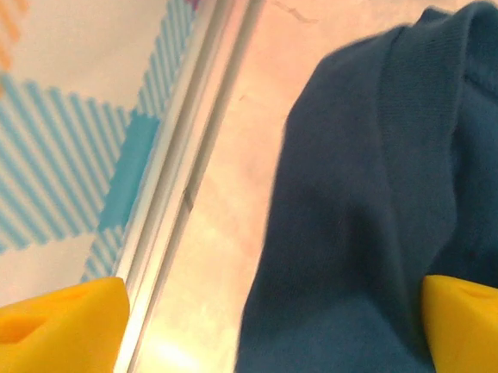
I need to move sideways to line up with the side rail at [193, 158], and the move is 48 millimetres left.
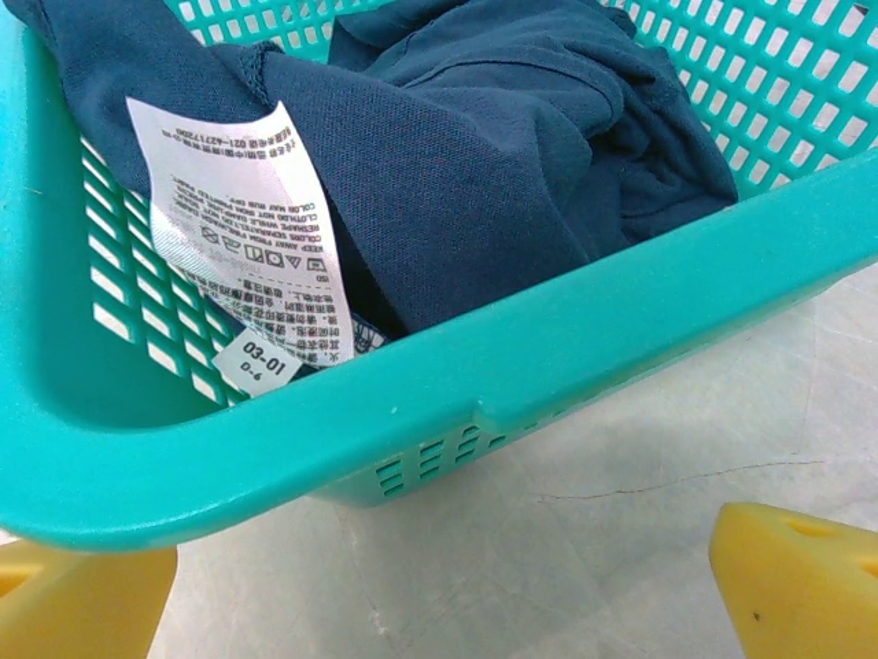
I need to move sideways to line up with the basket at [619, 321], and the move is 25 millimetres right.
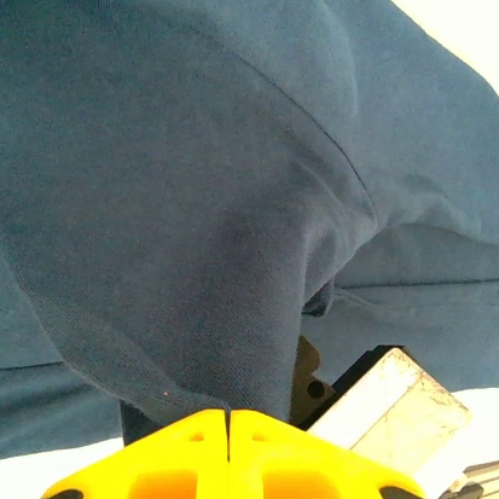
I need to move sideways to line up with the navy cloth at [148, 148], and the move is 28 millimetres left.
